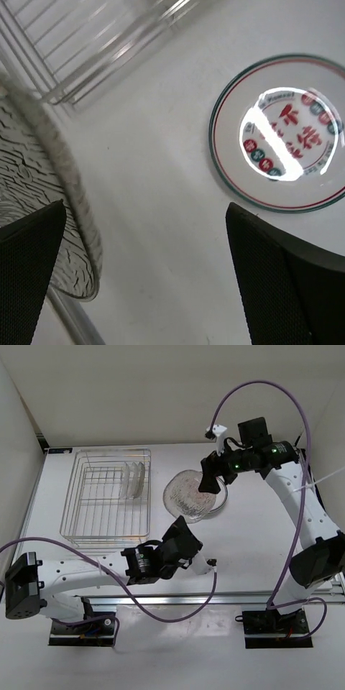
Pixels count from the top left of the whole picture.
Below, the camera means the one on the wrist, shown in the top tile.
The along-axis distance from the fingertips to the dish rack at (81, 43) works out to 36.0 cm.
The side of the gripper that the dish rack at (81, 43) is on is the left.
